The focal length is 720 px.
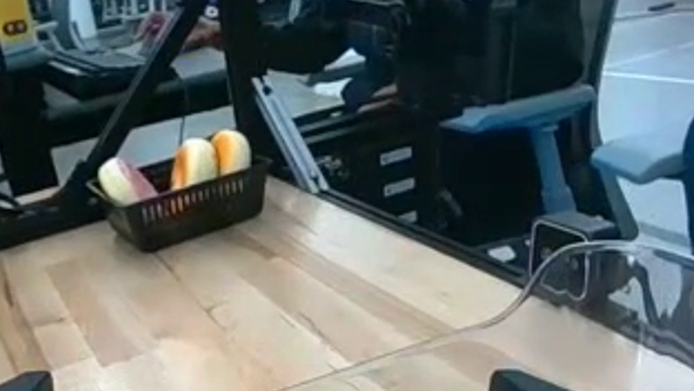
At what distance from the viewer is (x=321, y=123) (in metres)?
0.886

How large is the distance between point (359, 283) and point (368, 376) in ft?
0.397

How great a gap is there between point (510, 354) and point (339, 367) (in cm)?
9.8

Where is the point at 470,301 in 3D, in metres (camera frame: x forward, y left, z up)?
(0.492, -0.079, -0.070)

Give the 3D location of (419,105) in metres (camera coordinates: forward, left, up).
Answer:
(0.932, -0.083, 0.108)

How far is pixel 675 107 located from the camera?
3.307 m

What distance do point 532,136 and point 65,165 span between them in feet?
2.626

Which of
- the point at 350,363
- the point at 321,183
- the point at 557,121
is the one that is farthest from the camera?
the point at 557,121

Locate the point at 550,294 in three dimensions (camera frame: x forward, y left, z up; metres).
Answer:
(0.482, -0.125, -0.064)

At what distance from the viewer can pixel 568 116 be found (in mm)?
1368

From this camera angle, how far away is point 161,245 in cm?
63.5

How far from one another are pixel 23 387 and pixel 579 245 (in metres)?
0.408

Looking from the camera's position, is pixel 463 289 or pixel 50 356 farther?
pixel 463 289

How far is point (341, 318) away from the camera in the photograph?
487 millimetres

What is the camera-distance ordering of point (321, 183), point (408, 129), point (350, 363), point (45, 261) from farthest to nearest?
point (408, 129) → point (321, 183) → point (45, 261) → point (350, 363)

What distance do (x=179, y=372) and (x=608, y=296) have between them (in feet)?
0.857

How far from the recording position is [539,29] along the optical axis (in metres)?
1.309

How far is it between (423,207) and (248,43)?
0.319 m

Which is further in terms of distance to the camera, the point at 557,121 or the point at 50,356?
the point at 557,121

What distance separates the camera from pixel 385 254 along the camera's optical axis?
57.5 centimetres

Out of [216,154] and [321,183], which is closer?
[216,154]

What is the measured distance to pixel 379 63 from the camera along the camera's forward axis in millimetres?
932

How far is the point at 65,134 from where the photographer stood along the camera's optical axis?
1.036 metres
